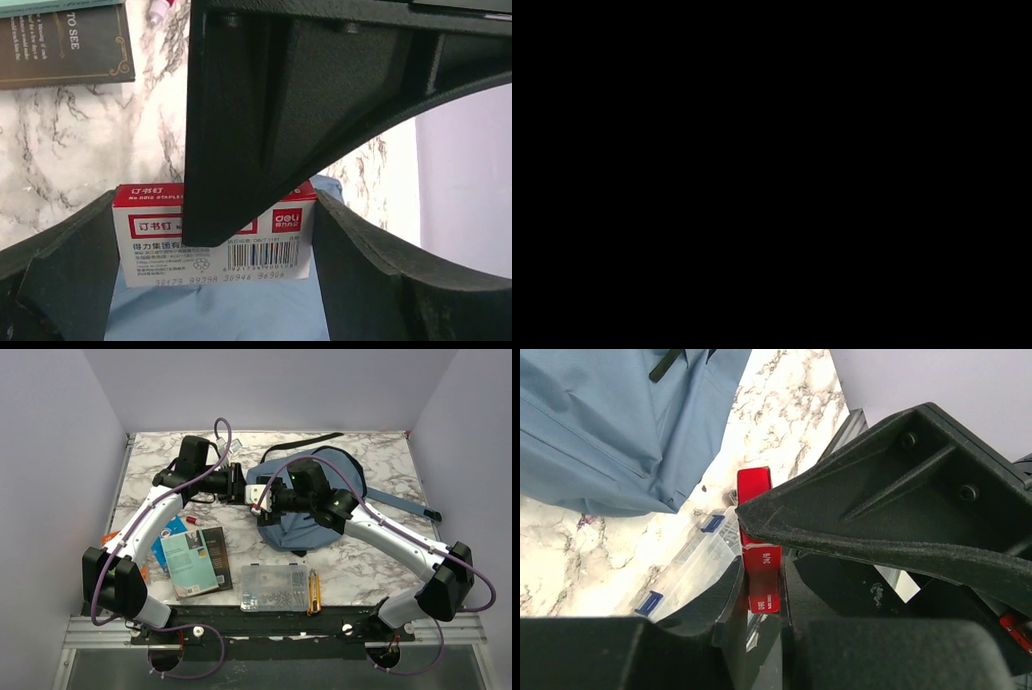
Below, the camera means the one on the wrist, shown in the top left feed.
Operator: Work out how far left or right the staple box at (x=253, y=261) is from the claw. Give it in centimetres. Tell me briefly.
Robot: 1.2 cm to the right or so.
